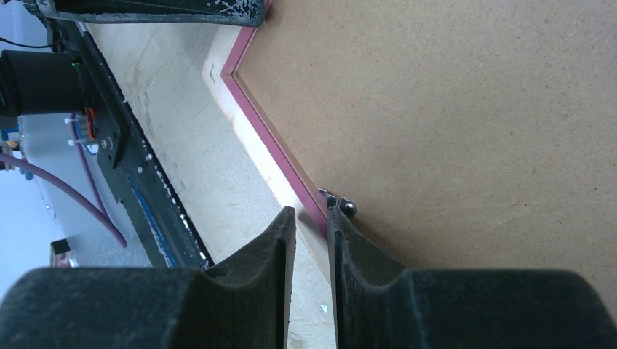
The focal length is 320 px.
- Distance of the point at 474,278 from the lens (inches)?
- The camera is 1.3 inches from the point at 474,278.
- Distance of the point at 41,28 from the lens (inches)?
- The camera is 17.3 inches from the point at 41,28.
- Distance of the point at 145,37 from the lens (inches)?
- The camera is 10.1 inches from the point at 145,37.
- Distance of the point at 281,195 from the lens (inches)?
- The camera is 6.5 inches from the point at 281,195.
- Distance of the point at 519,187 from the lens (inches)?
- The camera is 4.1 inches from the point at 519,187.
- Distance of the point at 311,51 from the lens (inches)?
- The camera is 5.6 inches from the point at 311,51.
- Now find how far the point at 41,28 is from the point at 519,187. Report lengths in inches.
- Straight line: 23.7 inches.
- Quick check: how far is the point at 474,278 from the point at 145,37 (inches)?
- Around 11.9 inches, point to point.
